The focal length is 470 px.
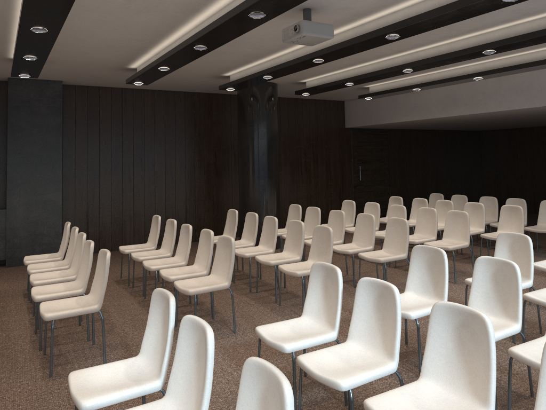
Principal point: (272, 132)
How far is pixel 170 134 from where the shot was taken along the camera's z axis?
379 inches

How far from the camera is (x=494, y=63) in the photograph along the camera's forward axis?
24.0 ft

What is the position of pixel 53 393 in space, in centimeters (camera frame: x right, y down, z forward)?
(-161, 191, 343)

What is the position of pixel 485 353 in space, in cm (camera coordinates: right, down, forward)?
(104, 107, 228)

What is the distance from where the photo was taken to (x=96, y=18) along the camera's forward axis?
4.77 metres

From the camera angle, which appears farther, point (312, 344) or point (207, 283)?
point (207, 283)

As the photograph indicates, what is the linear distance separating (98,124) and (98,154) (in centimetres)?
58

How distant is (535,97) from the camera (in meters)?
7.78

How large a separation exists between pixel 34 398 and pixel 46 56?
3568 millimetres

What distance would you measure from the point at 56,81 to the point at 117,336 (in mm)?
5229

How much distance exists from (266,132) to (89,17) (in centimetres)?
456

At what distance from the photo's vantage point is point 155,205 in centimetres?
940

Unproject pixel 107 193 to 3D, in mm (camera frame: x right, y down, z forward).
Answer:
(-3158, 1162, 8943)

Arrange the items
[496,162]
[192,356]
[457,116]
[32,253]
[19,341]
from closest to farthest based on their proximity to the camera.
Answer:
[192,356] → [19,341] → [32,253] → [457,116] → [496,162]

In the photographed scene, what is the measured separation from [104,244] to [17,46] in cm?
498

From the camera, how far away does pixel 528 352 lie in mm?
2867

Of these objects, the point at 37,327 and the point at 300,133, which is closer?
the point at 37,327

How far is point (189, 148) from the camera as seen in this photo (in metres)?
9.83

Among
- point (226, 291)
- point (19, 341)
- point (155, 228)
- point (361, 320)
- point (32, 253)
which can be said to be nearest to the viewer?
point (361, 320)

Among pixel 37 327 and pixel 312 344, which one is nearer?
pixel 312 344

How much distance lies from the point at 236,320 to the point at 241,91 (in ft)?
16.0

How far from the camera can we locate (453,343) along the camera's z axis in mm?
2466

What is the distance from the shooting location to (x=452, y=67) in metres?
7.81
